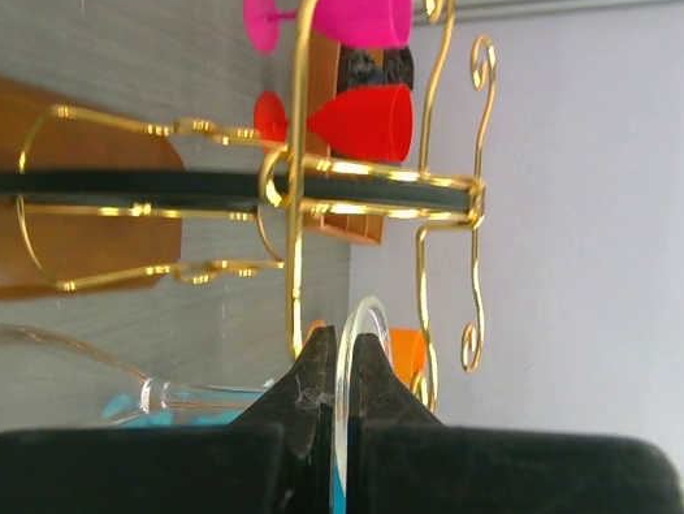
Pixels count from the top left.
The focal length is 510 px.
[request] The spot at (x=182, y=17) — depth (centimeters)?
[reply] 47 cm
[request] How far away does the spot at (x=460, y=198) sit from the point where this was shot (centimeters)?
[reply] 23 cm
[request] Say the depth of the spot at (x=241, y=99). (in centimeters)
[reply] 57 cm
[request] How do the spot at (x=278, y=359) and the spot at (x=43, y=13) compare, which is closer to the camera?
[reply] the spot at (x=43, y=13)
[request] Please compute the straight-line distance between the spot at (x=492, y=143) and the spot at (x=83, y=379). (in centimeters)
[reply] 71 cm
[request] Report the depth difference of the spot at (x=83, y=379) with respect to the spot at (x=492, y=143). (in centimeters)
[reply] -47 cm
